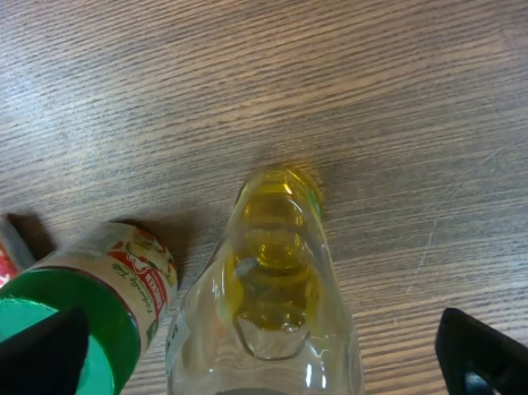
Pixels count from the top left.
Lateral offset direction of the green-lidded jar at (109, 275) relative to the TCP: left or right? left
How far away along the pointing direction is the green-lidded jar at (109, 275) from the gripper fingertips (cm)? 5.6 centimetres
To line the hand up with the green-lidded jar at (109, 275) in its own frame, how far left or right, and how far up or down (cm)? left by 6.6 centimetres, then down by 2.8 centimetres
